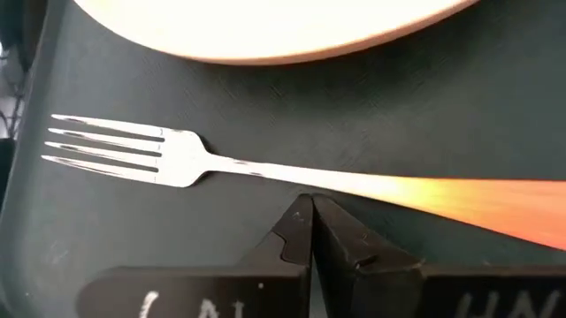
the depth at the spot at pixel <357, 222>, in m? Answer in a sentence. The spot at pixel <357, 222> lies at roughly 0.080 metres from the camera.
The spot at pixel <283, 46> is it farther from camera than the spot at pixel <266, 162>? nope
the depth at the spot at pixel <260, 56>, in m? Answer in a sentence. The camera is separated from the spot at pixel <260, 56> by 0.083 metres.
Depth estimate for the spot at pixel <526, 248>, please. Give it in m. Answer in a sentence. The spot at pixel <526, 248> is at a depth of 0.086 metres.
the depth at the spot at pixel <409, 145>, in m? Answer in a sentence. The camera sees the spot at pixel <409, 145> at a depth of 0.098 metres.
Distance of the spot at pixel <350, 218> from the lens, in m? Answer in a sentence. From where the picture was taken, the spot at pixel <350, 218> is about 0.082 metres away.
